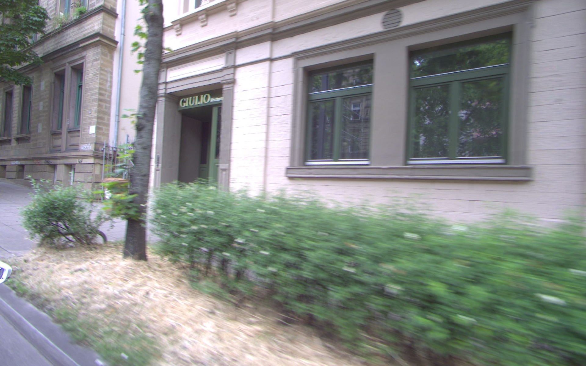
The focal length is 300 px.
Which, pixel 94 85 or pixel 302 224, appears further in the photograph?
pixel 94 85

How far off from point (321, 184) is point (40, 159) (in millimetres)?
12012

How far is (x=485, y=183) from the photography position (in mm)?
4232

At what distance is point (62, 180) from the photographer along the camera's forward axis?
35.1 feet

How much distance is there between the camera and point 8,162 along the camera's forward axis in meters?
13.6

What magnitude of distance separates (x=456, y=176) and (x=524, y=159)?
80cm

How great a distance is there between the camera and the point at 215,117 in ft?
24.4

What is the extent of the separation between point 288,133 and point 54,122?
1080 centimetres

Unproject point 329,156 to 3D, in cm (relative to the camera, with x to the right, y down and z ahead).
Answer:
(70, -67, 603)

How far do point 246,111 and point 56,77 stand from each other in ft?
32.7

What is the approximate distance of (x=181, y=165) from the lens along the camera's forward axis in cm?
862

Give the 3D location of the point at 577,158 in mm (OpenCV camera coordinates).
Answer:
(3499, -385, 3720)

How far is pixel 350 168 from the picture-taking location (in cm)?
510

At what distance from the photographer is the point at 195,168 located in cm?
906

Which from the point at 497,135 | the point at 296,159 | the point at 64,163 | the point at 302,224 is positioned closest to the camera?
the point at 302,224

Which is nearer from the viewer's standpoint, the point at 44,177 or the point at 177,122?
the point at 177,122

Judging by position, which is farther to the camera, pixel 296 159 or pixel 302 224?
pixel 296 159

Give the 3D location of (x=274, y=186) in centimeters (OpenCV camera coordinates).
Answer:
(-39, -9, 607)

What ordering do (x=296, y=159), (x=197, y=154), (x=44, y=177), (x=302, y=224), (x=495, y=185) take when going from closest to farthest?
(x=302, y=224) < (x=495, y=185) < (x=296, y=159) < (x=197, y=154) < (x=44, y=177)

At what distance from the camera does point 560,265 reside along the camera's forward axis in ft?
4.74

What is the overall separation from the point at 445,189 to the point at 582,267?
3.12 m

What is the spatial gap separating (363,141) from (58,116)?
39.9 feet

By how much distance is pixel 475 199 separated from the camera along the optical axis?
4278mm
